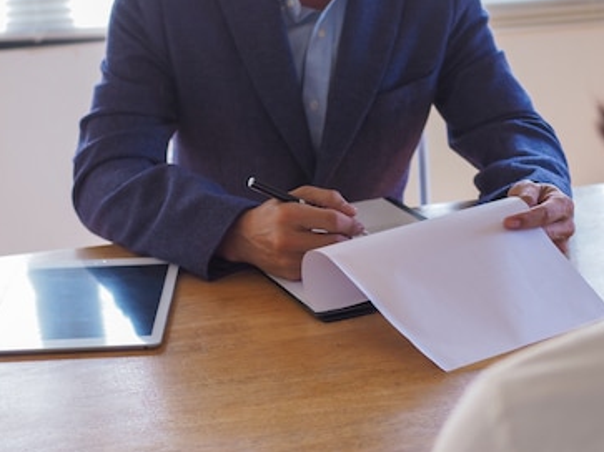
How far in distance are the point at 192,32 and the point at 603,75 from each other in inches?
75.5

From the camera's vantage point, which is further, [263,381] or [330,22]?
[330,22]

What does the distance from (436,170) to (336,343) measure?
6.90ft

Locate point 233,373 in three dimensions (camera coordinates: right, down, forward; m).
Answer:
(-0.07, 0.16, 1.15)

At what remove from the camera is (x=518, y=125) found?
1.73 m

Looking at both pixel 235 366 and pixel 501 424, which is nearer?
pixel 501 424

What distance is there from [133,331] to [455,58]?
877 mm

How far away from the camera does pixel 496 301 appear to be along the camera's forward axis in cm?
120

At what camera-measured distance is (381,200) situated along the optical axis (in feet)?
5.21

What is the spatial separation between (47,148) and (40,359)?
73.9 inches

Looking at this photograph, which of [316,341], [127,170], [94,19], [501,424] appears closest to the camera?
[501,424]

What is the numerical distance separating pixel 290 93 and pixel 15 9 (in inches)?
57.4

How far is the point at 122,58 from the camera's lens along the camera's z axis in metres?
1.71

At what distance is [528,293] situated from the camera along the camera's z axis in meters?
1.22

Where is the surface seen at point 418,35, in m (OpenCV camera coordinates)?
(0.20, -0.33, 1.83)

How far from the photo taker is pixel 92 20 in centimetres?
301

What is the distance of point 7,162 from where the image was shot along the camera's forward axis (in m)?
3.01

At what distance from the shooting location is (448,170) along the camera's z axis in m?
3.26

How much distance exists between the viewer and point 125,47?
1.72m

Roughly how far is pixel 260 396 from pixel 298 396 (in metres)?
0.04

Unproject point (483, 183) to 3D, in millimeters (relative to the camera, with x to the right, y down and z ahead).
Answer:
(276, -65, 1625)

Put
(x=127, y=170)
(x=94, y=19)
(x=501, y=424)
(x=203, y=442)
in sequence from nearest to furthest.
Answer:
(x=501, y=424), (x=203, y=442), (x=127, y=170), (x=94, y=19)

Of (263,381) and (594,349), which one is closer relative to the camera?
(594,349)
